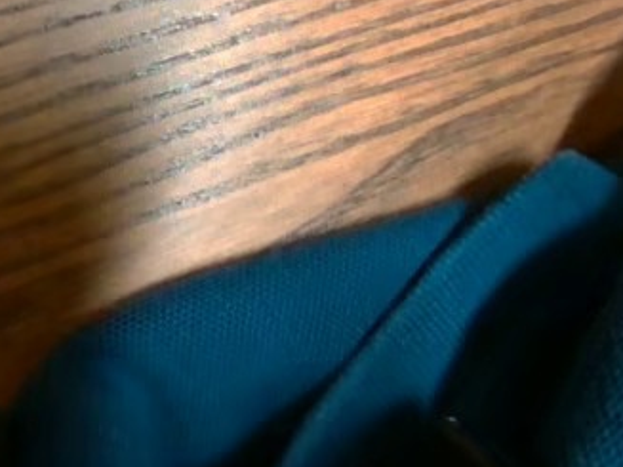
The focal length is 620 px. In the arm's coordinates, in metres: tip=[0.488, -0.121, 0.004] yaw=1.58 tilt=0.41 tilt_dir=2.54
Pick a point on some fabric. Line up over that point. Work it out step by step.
Fabric: at (328, 361)
Going straight down, the gripper lands at: (207, 419)
Gap right in the picture ≈ 0.021 m
Gap up in the picture ≈ 0.008 m
Picture right, in the arm's axes = (cos(yaw), sin(yaw)) = (cos(1.58), sin(1.58)) = (-0.009, 1.000)
Picture up, in the arm's axes = (-sin(yaw), cos(yaw)) = (-1.000, -0.009)
Move = gap right × picture right + gap up × picture up = 0.021 × (-0.009, 1.000) + 0.008 × (-1.000, -0.009) = (-0.008, 0.021) m
New position = tip + move = (0.488, -0.121) + (-0.008, 0.021) = (0.480, -0.100) m
Length of the move = √((-0.008)² + 0.021²) = 0.022 m
Lined up before the move (within 0.02 m)? 0.022 ≥ 0.02, so no
